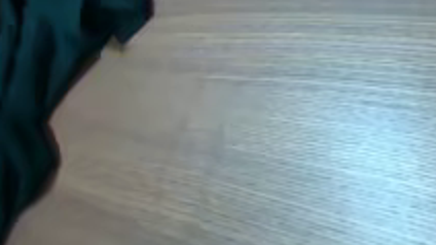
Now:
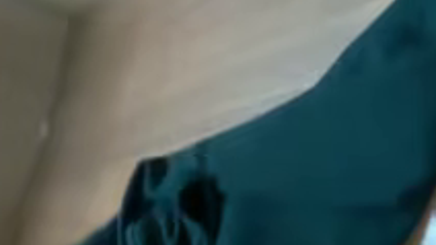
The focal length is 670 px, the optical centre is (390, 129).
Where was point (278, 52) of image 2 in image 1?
out of view
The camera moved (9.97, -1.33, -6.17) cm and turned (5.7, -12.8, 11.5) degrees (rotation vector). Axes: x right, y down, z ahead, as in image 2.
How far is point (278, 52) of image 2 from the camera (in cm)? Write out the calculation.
In image 1: out of view, so can't triangulate
Estimated depth ≈ 51.3 cm
